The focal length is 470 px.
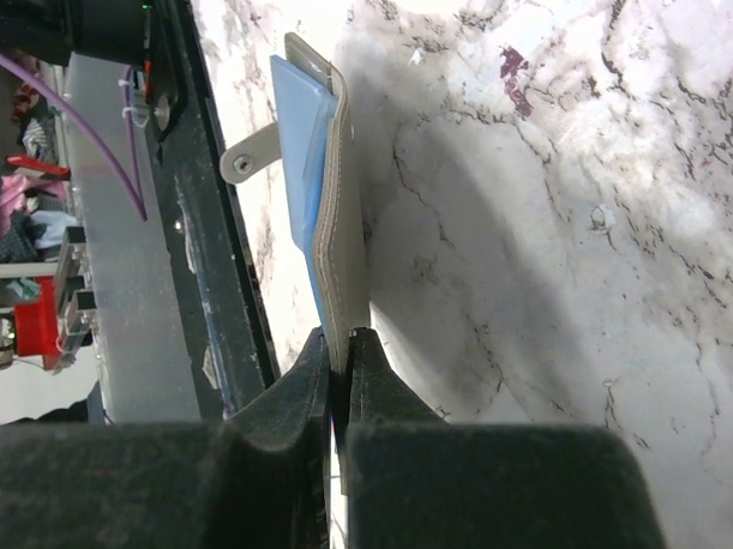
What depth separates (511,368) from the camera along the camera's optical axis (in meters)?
0.164

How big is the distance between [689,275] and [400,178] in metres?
0.114

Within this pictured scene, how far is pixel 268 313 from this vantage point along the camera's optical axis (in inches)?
11.89

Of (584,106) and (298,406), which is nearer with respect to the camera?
(298,406)

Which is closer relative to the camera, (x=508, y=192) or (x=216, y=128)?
(x=508, y=192)

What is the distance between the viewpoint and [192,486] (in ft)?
0.106

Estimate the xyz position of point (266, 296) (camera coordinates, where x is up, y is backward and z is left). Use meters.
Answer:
(-0.014, -0.302, 0.064)

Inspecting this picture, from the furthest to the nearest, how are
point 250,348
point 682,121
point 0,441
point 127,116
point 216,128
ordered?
point 127,116, point 216,128, point 250,348, point 682,121, point 0,441

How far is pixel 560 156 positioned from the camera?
146 mm

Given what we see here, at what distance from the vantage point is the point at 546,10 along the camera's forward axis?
0.146 meters

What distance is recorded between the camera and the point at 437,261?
0.618 ft

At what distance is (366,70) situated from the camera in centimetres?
21.4

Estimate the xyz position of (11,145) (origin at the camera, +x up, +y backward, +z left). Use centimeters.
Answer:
(60.1, -218.3, 165.7)

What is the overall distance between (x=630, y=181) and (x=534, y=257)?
0.121ft

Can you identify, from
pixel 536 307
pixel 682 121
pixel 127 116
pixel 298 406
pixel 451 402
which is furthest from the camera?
pixel 127 116

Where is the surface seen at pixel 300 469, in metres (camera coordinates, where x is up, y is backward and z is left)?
(-0.022, -0.053, 0.008)

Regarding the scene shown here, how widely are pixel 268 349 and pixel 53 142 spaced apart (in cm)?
236.4

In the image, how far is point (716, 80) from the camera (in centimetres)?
11.4

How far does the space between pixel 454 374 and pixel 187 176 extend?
31.0 centimetres

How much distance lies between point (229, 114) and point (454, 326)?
23.5 cm

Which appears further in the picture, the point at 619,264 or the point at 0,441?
the point at 619,264

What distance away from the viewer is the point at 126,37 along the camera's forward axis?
406mm

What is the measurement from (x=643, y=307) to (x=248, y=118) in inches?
10.19
